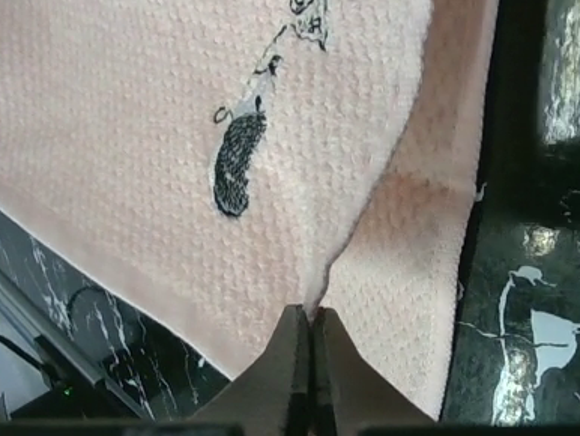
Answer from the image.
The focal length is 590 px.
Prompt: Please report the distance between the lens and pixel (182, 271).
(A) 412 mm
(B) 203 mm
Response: (B)

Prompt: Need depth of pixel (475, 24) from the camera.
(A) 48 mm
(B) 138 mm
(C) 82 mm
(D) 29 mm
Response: (B)

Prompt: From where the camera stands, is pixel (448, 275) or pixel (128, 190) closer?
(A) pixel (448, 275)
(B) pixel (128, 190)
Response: (A)

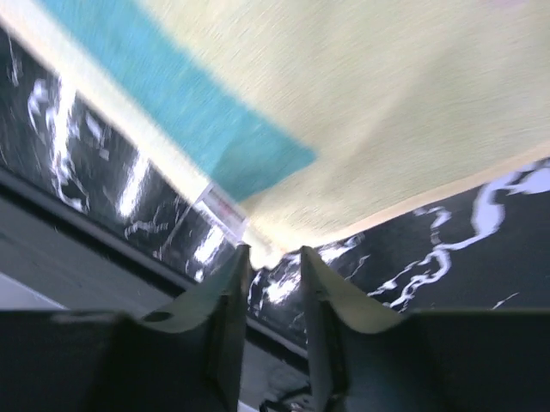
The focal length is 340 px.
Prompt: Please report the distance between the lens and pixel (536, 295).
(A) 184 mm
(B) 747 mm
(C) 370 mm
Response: (A)

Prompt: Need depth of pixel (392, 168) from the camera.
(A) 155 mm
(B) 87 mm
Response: (A)

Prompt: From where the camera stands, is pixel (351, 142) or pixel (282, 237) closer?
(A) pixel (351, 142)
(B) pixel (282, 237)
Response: (A)

